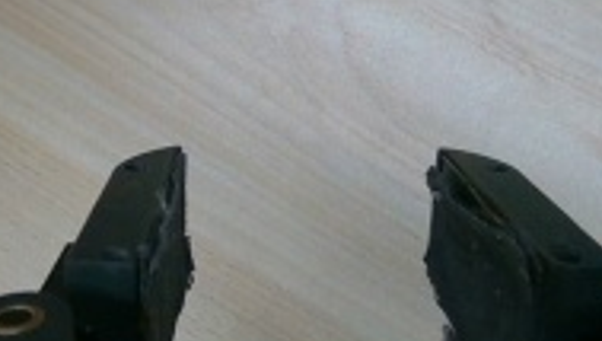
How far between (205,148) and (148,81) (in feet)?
0.077

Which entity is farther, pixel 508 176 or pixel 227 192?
pixel 227 192

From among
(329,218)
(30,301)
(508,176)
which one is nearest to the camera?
(30,301)

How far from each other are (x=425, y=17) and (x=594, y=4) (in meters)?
0.043

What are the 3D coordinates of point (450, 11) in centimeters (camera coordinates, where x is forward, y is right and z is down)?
(18.0, 3.8, -4.1)

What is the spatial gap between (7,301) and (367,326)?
10.8 centimetres

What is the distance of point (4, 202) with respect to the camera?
17.1 cm

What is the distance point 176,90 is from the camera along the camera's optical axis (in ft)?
0.578

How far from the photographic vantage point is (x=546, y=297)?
0.243 feet

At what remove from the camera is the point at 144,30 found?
0.587 feet

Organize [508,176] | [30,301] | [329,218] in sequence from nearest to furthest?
[30,301] → [508,176] → [329,218]

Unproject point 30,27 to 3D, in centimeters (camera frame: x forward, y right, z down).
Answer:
(17.9, -7.2, -3.8)

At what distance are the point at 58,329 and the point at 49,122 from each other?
0.383ft

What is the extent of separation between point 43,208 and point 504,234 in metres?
0.125

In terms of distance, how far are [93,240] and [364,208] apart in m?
0.102

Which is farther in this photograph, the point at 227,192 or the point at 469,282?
the point at 227,192

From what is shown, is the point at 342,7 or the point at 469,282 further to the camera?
the point at 342,7

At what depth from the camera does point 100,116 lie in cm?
17.5

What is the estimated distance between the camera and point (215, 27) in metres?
0.179

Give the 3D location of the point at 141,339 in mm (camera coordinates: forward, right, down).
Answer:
(76, -18, 19)

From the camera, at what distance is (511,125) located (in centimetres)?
17.5

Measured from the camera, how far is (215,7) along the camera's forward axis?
180 millimetres

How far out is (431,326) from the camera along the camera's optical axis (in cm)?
16.7
